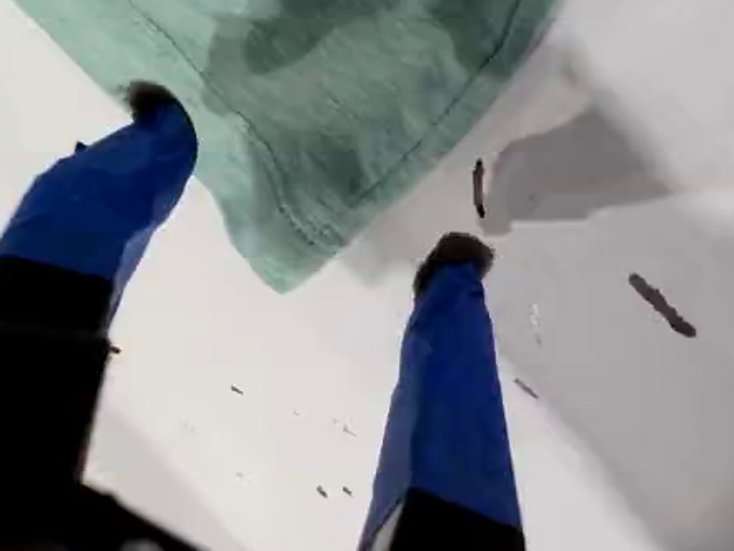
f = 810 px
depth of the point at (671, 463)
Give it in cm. 16.9 centimeters
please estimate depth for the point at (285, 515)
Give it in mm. 250 millimeters
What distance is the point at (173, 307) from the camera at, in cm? 22.2 centimeters
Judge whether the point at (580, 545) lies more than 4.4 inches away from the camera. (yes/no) Yes
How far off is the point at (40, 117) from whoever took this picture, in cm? 21.0 centimeters
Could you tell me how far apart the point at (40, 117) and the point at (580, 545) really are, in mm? 169 millimeters
